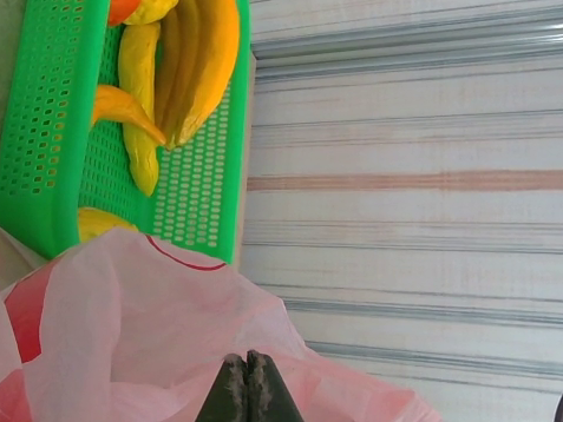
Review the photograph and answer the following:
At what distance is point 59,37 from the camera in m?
0.286

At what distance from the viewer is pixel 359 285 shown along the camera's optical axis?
0.814 m

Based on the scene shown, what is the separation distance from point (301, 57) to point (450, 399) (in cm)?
66.3

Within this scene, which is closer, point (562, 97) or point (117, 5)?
point (117, 5)

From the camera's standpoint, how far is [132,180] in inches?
18.08

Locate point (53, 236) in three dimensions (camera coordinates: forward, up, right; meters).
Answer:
(0.243, -0.014, -0.126)

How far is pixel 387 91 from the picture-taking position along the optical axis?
87.6 cm

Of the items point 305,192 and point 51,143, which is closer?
point 51,143

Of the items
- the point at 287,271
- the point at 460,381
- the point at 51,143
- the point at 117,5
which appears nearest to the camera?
the point at 51,143

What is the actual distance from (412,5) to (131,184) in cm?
58.6

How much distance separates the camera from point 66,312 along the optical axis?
0.154 meters

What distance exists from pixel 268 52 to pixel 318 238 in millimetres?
383

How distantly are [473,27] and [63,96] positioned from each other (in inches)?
30.36

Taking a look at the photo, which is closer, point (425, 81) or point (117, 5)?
point (117, 5)

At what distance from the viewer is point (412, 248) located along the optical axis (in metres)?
0.808

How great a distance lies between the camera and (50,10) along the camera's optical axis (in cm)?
29.9

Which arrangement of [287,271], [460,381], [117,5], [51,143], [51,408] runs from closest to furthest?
[51,408]
[51,143]
[117,5]
[460,381]
[287,271]

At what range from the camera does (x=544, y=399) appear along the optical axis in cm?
71.8

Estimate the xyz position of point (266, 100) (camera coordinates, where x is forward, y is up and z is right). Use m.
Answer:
(0.928, 0.221, -0.032)

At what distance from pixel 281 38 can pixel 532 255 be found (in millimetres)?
579

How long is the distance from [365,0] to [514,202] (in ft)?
1.355

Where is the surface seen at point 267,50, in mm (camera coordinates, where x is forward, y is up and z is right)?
(915, 318, -29)

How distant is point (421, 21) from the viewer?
0.831 m
